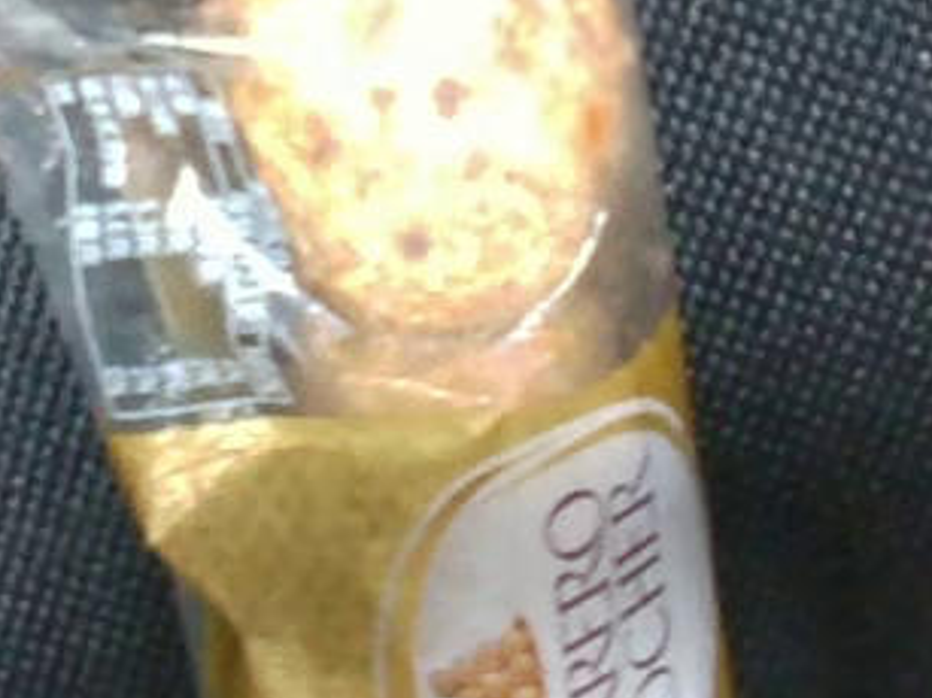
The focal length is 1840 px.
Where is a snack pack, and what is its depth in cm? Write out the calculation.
Pixel: (314, 92)
Opposite edges: (111, 447), (670, 252)
Span in pixels = √((670 - 111)² + (447 - 252)²) = 592 px
Physical span ≈ 4.6 cm
Distance = focal length × physical span / span in pixels = 1840 × 4.6 / 592 = 14.3 cm
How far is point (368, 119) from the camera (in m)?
0.133
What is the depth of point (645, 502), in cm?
14.1
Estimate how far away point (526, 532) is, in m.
0.136
